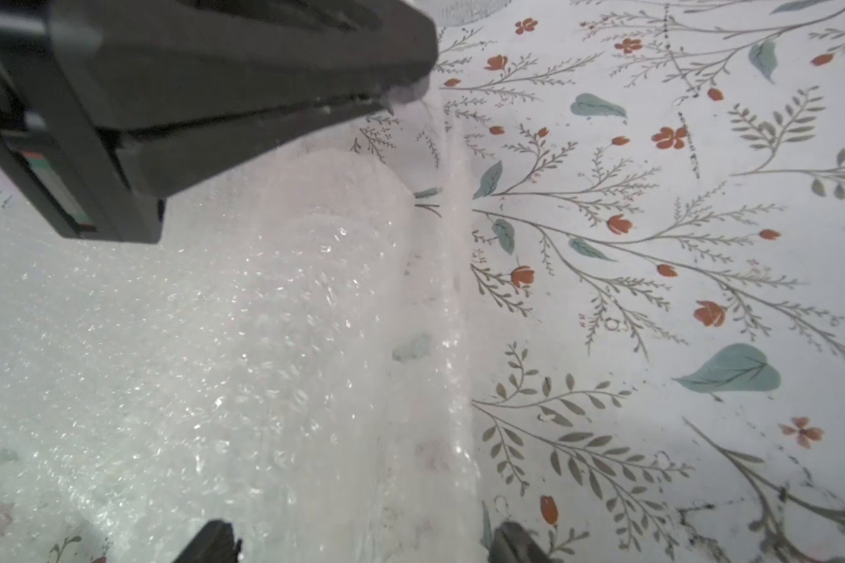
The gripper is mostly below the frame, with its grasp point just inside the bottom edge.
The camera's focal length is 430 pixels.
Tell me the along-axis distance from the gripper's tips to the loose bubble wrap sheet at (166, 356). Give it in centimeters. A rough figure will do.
16 centimeters

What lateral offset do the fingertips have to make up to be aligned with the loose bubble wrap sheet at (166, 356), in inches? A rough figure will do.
5 inches to the left

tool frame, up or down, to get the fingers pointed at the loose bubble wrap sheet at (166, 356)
down

